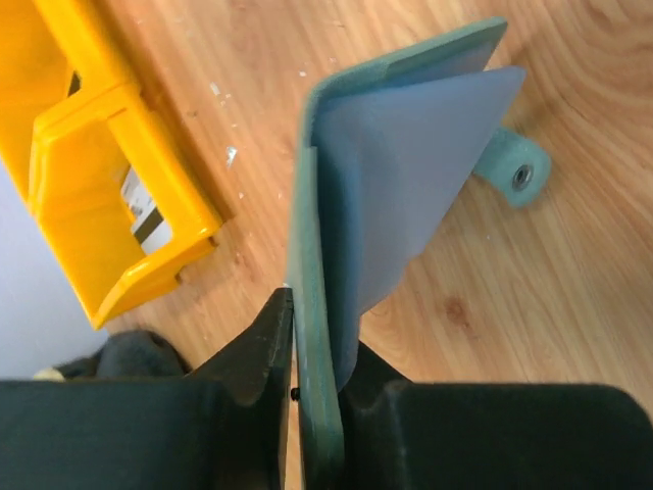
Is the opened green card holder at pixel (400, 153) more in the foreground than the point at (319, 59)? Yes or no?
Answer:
yes
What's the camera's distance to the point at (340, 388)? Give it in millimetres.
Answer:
77
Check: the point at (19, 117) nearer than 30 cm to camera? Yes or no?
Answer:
no
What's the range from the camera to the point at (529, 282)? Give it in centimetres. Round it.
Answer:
19
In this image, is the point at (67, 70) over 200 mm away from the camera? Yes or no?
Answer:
yes
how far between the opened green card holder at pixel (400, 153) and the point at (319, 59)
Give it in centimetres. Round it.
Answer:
13
